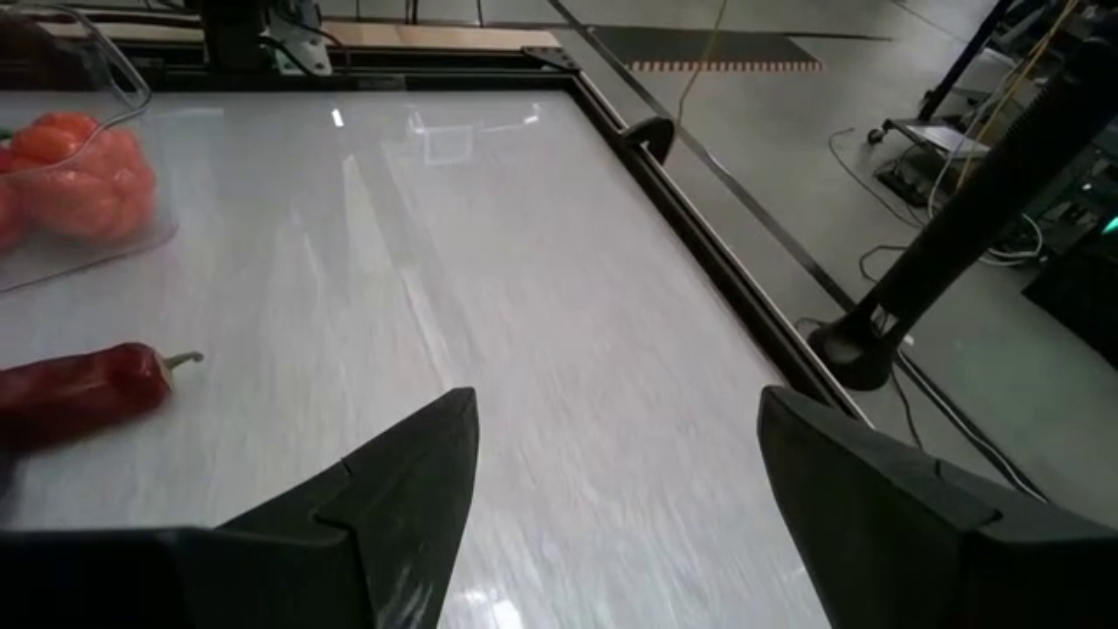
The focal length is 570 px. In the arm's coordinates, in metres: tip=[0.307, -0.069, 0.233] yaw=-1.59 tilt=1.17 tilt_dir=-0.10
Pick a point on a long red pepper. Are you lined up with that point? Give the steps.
Long red pepper: pixel (72, 393)
Going straight down, the gripper lands: below the image
Error right in the image ≈ -0.238 m
Error up in the image ≈ 0.118 m
Image right, in the arm's axes = (cos(yaw), sin(yaw)) = (cos(-1.59), sin(-1.59)) = (-0.019, -1.000)
Image up, in the arm's axes = (-sin(yaw), cos(yaw)) = (1.000, -0.019)
Move = error right × image right + error up × image up = -0.238 × (-0.019, -1.000) + 0.118 × (1.000, -0.019) = (0.123, 0.236) m
Target = tip + move = (0.307, -0.069) + (0.123, 0.236) = (0.430, 0.167) m
Length of the move = √(0.123² + 0.236²) = 0.266 m
Lined up (within 0.02 m)? 0.266 ≥ 0.02, so no
